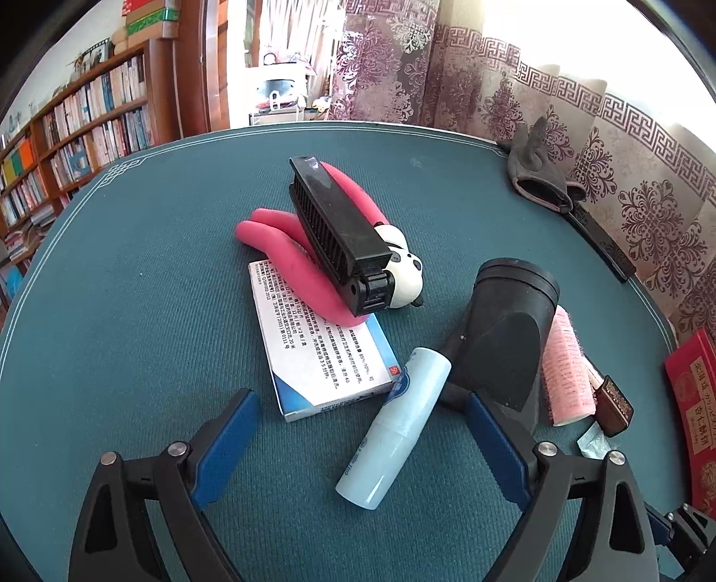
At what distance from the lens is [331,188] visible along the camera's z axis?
0.118 m

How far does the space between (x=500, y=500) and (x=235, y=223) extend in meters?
0.243

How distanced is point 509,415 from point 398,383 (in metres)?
0.060

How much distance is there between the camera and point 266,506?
0.090 m

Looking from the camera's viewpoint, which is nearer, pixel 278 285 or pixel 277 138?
pixel 278 285

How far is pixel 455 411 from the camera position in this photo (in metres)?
0.122

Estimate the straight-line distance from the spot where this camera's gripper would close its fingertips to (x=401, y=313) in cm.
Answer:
4.9

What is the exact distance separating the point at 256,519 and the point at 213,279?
0.137 m

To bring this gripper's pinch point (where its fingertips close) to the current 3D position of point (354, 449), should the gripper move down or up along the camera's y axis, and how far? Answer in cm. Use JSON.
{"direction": "down", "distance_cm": 2.4}

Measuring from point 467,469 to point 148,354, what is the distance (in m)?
0.177

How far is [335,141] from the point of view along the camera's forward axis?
0.295 metres

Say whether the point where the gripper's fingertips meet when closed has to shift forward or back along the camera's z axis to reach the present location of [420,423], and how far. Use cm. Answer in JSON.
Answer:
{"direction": "back", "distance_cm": 3.3}

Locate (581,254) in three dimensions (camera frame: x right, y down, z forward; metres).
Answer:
(0.240, -0.066, 0.227)

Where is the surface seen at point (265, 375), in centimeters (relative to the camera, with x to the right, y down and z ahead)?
(-4.7, 2.9, 12.5)

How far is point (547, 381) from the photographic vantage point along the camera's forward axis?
126 mm

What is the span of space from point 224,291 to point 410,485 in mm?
144

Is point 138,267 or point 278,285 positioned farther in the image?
point 138,267

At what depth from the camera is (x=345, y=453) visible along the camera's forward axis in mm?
108

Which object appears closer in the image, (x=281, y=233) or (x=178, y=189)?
(x=281, y=233)

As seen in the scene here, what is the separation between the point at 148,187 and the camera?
21.5cm

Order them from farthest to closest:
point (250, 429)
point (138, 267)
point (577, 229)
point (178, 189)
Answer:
point (577, 229)
point (178, 189)
point (138, 267)
point (250, 429)

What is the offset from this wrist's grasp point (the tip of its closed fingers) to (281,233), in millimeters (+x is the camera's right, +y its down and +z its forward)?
(-42, -77, 5)

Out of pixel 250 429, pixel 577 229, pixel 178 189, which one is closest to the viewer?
pixel 250 429

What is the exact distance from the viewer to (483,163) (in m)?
0.317

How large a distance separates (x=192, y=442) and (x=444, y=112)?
0.582m

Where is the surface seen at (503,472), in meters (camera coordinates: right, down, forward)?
(0.046, 0.052, 0.071)

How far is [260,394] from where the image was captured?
0.391 ft
